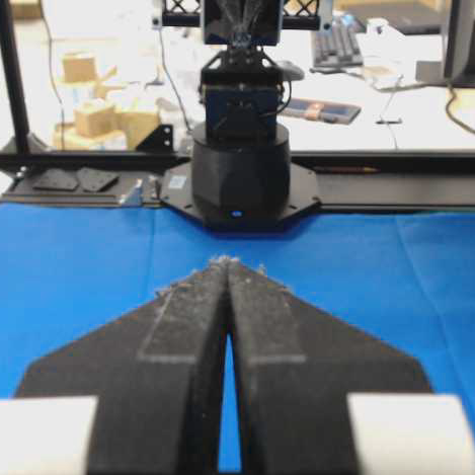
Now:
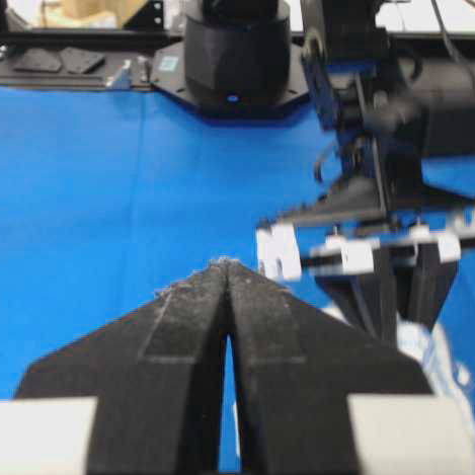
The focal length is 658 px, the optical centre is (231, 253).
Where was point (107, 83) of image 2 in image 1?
[120, 200]
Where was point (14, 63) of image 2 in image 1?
[33, 182]
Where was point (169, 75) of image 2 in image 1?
[178, 192]
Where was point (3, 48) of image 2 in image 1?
[23, 168]
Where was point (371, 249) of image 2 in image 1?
hidden
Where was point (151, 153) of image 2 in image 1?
[160, 265]
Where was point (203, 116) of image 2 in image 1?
[209, 230]
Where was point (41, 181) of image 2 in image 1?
[56, 292]
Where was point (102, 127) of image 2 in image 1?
[115, 241]
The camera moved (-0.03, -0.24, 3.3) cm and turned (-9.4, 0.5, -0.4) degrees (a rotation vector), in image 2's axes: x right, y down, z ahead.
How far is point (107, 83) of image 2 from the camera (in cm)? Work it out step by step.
In image 1: (120, 200)
Lens distortion: small
With the camera's turn undone = (120, 200) rotated by (9.4, -0.5, 0.4) degrees = (112, 88)
Disparity in x = 112 - 107 = 5 px, too small to triangulate
Depth ~ 78.0 cm
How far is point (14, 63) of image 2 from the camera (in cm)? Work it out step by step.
In image 1: (33, 182)
Lens distortion: small
With the camera's turn undone = (33, 182) rotated by (9.4, -0.5, 0.4) degrees = (21, 68)
Disparity in x = 21 - 14 = 7 px, too small to triangulate
Depth ~ 82.6 cm
